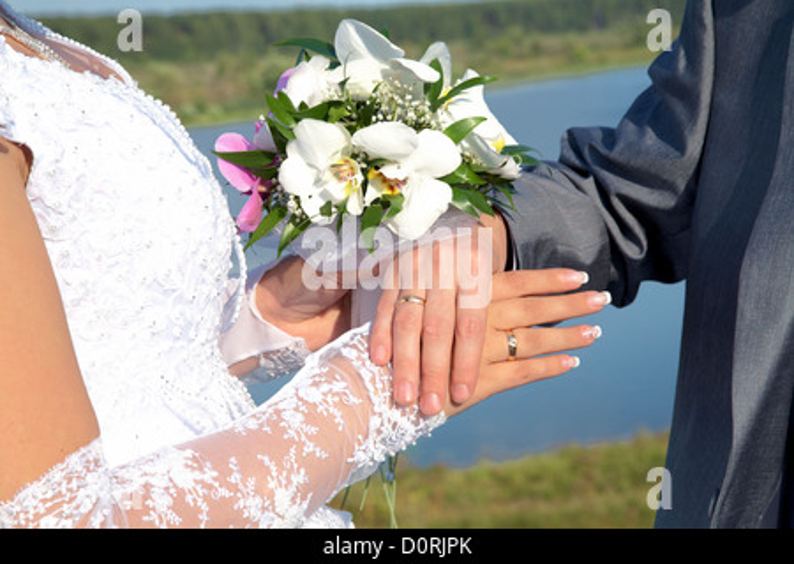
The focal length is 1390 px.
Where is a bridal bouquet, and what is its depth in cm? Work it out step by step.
Position in the image: (371, 143)
Edge pixels: (216, 154), (523, 147)
Size in pixels = sqrt((523 - 216)^2 + (154 - 147)^2) = 307 px
Actual size: about 24.0 cm
Distance from the camera = focal length * actual size / size in pixels = 1390 * 24.0 / 307 = 108.7 cm
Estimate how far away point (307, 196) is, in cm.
108.4
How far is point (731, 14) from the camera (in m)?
1.141
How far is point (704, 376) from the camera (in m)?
1.135
